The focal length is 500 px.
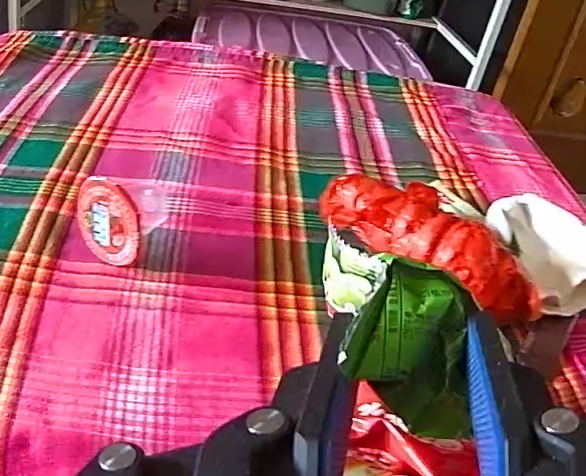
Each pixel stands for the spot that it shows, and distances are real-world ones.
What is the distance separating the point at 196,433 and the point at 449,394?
4.74 inches

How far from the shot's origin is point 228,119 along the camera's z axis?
0.384 m

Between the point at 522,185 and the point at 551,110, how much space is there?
3.153 ft

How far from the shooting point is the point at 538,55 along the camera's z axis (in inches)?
40.96

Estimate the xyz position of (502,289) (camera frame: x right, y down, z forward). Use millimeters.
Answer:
(104, 27, 231)

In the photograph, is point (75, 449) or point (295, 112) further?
point (295, 112)

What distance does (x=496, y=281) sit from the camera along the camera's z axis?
0.230 m

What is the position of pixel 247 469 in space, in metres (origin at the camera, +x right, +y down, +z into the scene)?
(-0.008, 0.035, 0.069)

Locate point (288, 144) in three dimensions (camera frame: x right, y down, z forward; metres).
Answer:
(-0.005, -0.071, 0.375)

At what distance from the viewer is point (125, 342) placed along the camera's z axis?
22.2 centimetres

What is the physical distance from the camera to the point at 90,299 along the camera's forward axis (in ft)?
0.773

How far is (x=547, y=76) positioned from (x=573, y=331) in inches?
41.64

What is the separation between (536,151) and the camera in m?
0.435

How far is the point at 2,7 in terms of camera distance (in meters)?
0.768

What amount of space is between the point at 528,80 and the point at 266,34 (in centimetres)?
65.8

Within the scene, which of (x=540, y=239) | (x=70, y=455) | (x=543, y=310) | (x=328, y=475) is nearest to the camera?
(x=328, y=475)

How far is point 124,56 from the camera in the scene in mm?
440

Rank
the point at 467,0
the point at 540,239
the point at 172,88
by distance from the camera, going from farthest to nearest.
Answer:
the point at 467,0, the point at 172,88, the point at 540,239

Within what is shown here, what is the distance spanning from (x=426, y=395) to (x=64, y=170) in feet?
0.911

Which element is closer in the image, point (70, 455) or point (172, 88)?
point (70, 455)

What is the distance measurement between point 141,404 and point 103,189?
0.105m

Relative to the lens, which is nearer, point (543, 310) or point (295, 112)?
point (543, 310)

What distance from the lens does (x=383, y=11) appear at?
113.0 cm
